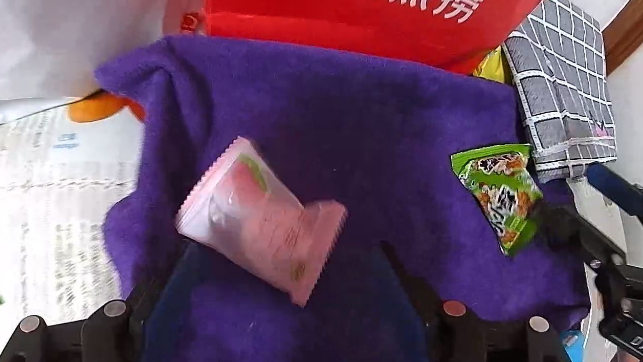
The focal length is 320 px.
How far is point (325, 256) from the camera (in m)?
0.151
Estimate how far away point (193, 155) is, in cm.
16.2
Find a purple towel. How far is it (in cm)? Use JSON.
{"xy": [341, 127], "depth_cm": 19.6}
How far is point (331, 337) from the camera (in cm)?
14.5
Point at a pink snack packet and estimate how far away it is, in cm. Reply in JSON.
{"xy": [262, 219], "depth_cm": 14.1}
